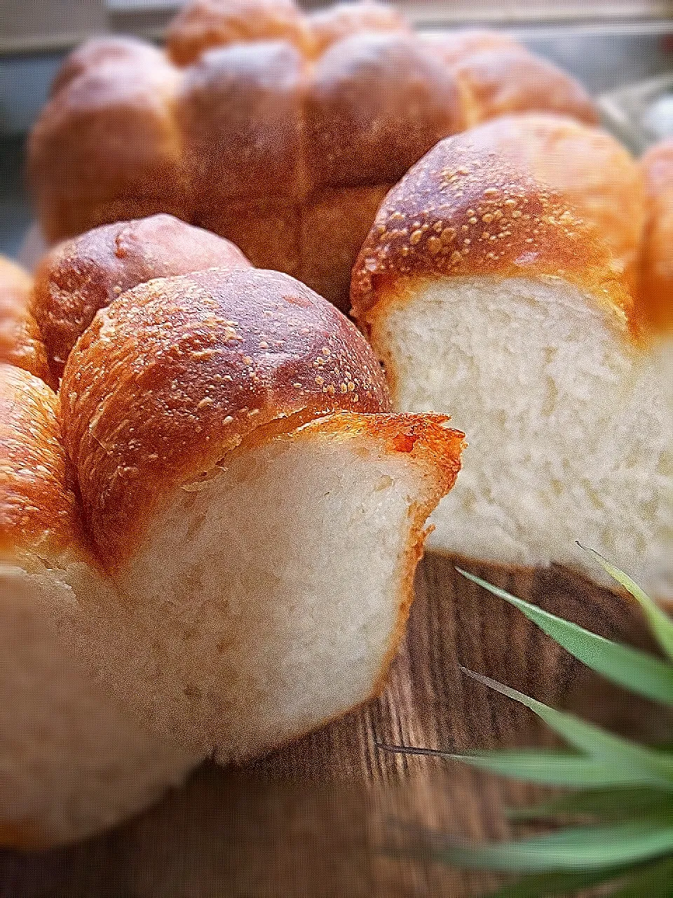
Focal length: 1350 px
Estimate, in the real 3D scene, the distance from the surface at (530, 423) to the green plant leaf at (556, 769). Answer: 10.2 cm
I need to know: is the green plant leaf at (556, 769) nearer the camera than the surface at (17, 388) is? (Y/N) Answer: Y
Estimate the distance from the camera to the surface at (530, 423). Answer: 33.6 cm
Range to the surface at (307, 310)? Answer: 31.2 cm
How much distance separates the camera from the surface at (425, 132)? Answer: 33.2 cm
